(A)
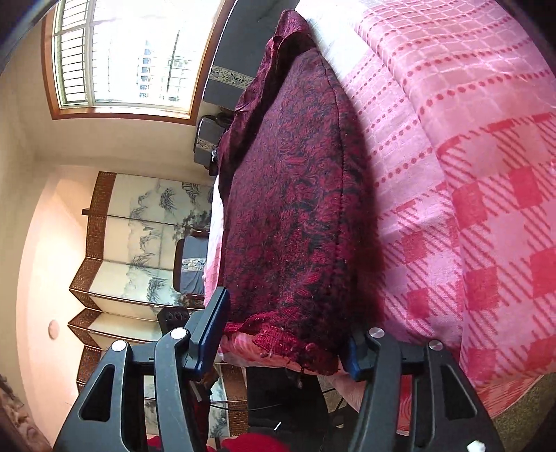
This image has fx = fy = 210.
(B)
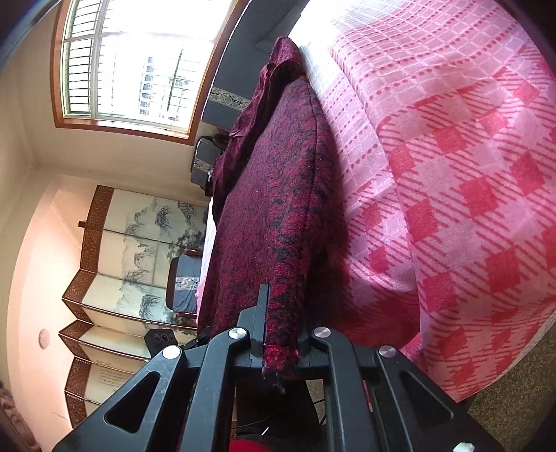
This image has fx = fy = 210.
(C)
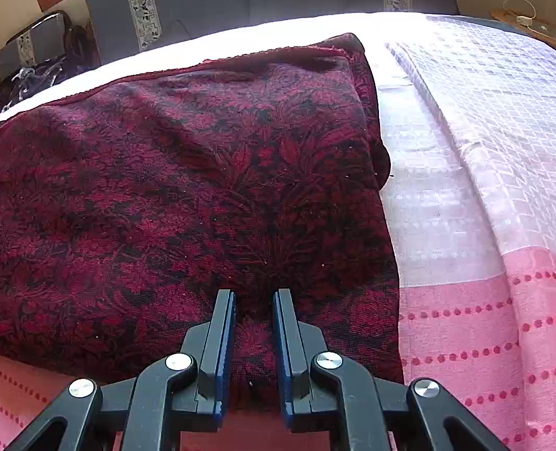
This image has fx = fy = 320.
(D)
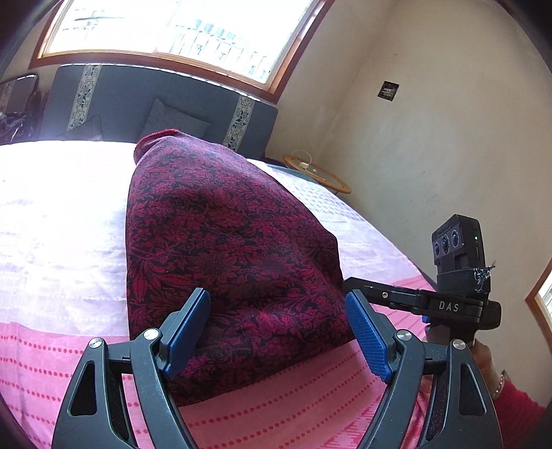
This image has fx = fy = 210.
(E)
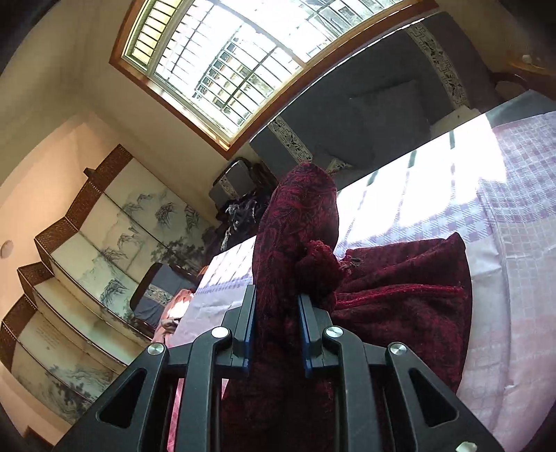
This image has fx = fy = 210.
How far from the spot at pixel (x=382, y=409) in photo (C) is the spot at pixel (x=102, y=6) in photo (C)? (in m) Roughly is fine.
About 1.6 metres

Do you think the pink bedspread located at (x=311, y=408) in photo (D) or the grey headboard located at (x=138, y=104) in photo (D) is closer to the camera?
The pink bedspread

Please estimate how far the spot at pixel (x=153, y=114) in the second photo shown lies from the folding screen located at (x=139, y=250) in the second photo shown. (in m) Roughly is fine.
About 1.4 metres

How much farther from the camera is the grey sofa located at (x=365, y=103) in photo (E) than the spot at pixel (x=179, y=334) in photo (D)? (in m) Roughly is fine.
0.7 metres

